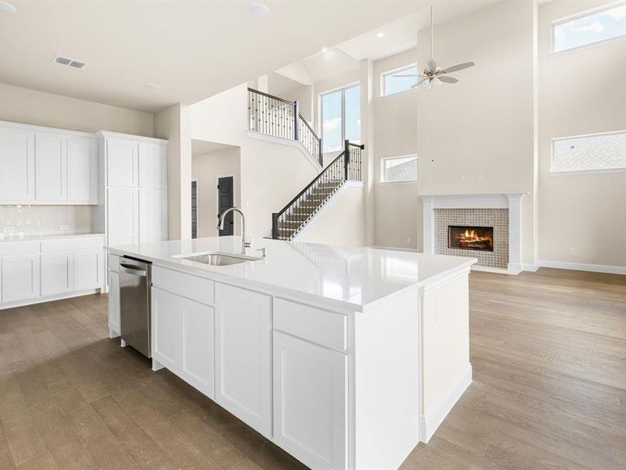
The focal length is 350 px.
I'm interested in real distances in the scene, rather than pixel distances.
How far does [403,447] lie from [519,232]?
6295 mm

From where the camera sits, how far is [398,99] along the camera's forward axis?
373 inches

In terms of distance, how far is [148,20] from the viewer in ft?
11.4

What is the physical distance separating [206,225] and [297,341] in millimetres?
7953

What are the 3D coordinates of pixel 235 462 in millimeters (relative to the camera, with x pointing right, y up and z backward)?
(-401, -1172, -1825)

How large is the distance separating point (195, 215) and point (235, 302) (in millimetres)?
8016

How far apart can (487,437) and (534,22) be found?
25.8ft

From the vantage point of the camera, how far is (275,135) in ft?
28.4

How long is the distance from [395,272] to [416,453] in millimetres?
958

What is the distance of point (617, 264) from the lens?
6.55 m

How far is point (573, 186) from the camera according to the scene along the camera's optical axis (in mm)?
6849

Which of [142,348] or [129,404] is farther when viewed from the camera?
[142,348]

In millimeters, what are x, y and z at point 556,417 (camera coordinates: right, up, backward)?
(1508, -1130, -2162)

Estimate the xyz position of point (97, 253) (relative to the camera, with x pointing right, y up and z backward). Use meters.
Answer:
(-3.34, -0.28, -5.51)

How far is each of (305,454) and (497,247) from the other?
6832mm

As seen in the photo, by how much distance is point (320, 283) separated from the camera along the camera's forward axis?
172 cm

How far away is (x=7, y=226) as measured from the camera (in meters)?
5.20

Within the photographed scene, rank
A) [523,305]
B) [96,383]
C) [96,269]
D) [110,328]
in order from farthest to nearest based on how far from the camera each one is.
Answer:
[96,269]
[523,305]
[110,328]
[96,383]

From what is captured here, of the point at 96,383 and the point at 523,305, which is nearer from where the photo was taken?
the point at 96,383

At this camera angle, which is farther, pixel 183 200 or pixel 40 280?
pixel 183 200

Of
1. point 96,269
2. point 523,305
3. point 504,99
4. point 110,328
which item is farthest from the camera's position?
point 504,99

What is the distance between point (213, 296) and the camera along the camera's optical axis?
7.17 ft

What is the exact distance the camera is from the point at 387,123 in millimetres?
9722
